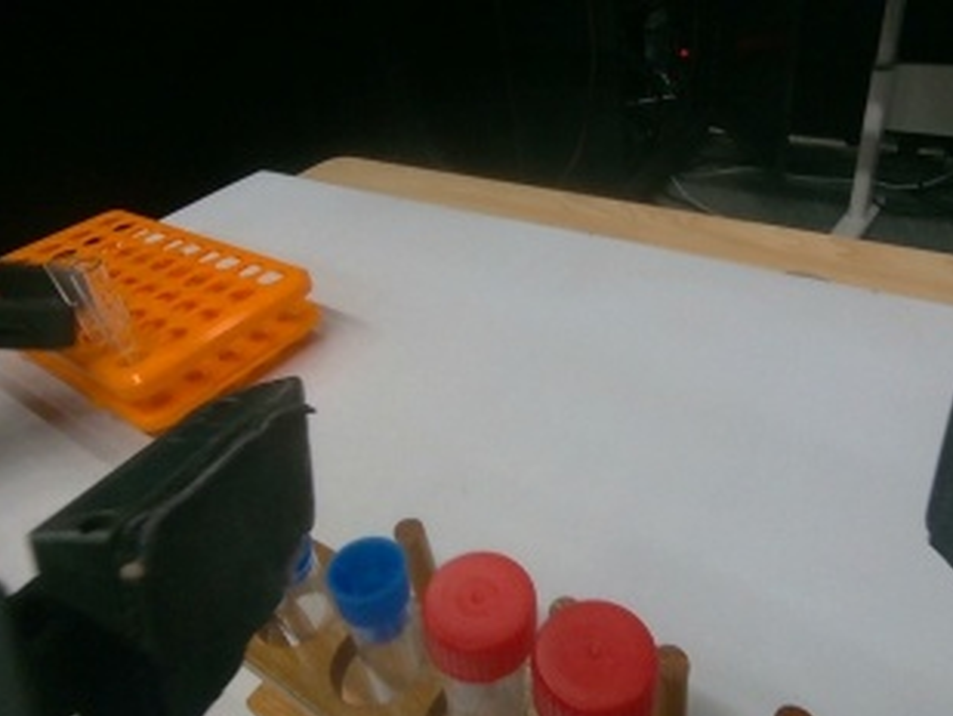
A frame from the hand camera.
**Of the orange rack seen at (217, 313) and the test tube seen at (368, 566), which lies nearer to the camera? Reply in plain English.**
Comparing how far the orange rack seen at (217, 313) and the test tube seen at (368, 566) are from the camera, the nearer is the test tube.

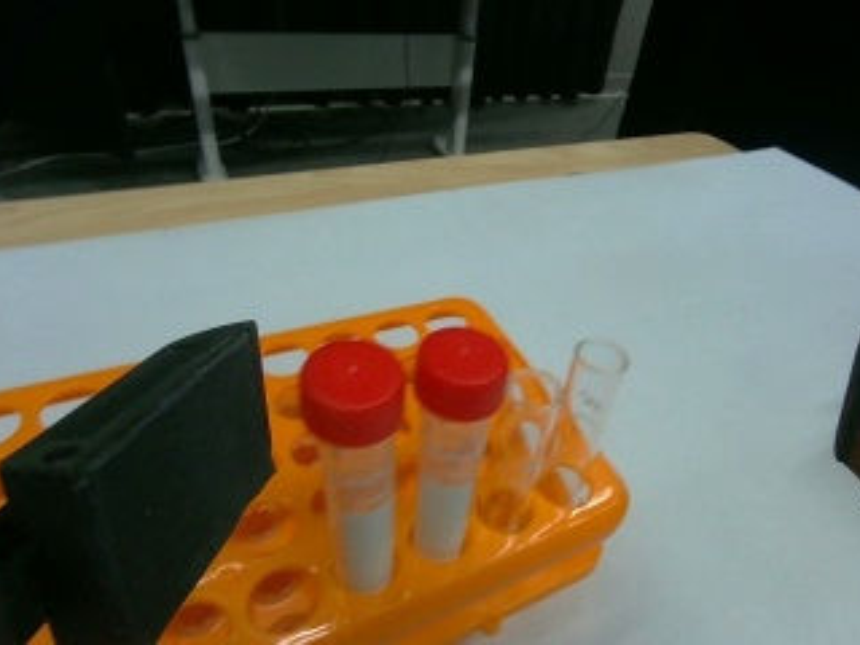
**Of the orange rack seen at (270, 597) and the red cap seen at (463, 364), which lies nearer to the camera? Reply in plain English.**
Comparing how far the orange rack seen at (270, 597) and the red cap seen at (463, 364) are from the camera, the nearer is the red cap.

